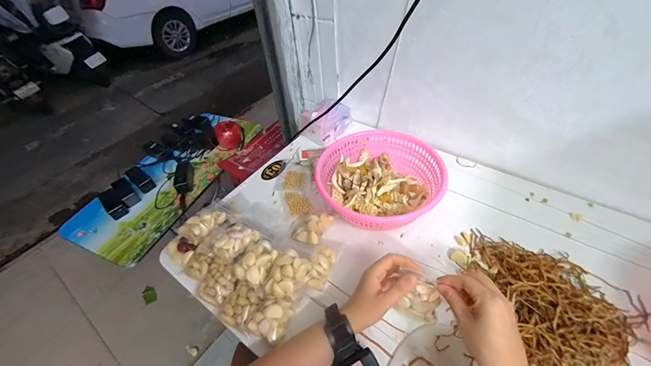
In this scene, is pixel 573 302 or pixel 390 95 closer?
pixel 573 302

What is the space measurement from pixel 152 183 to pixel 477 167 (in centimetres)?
112.6

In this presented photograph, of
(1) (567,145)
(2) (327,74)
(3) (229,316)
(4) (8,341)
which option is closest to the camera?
(3) (229,316)

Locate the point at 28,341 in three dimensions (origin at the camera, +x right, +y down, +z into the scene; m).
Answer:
(-1.264, 0.673, 1.240)

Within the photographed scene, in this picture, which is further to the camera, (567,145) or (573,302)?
(567,145)

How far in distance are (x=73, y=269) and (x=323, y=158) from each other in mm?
1522

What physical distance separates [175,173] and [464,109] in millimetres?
1045

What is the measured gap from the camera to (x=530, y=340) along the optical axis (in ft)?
1.344

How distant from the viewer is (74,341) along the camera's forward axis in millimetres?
1256

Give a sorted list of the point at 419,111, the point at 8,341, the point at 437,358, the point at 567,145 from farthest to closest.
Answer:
the point at 8,341, the point at 419,111, the point at 567,145, the point at 437,358

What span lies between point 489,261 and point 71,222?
1.313 metres

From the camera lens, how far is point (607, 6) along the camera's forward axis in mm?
416

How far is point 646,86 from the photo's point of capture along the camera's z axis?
1.489 ft

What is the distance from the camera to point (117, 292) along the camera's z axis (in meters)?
1.355

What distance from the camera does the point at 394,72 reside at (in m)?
0.680

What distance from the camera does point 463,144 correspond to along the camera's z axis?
0.685 metres

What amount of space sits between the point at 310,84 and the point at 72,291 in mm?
1454

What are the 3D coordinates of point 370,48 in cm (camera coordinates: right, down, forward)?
(10.6, -31.5, 68.4)

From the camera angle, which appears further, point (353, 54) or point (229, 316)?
point (353, 54)

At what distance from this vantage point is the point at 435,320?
460 millimetres

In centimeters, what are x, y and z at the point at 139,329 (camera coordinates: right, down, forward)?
(-83.7, 66.1, 131.1)

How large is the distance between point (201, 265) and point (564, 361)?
1.888ft

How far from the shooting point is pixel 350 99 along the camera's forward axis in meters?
0.804
